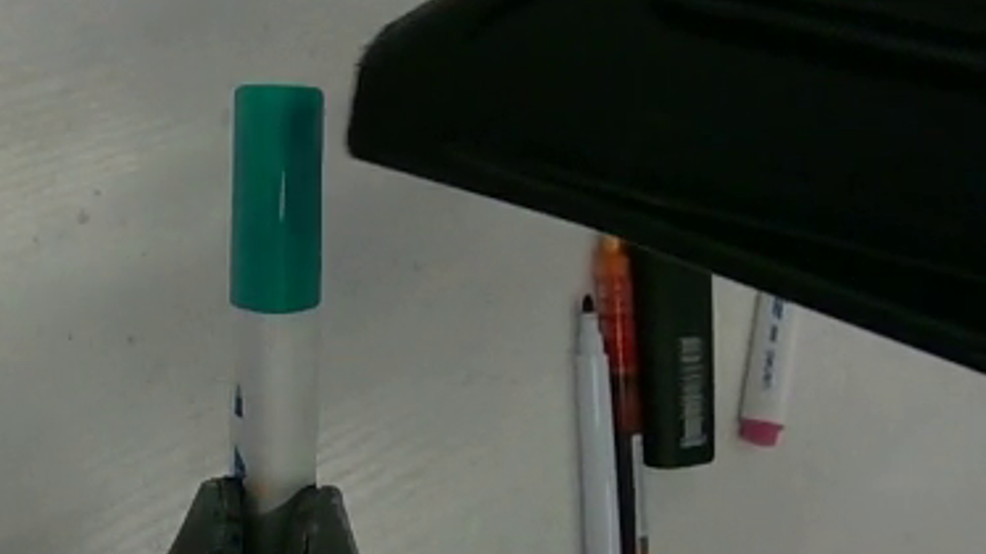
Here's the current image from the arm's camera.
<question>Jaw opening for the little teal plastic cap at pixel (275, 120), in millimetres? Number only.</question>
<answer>12</answer>
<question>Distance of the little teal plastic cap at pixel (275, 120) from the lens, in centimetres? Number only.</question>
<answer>13.3</answer>
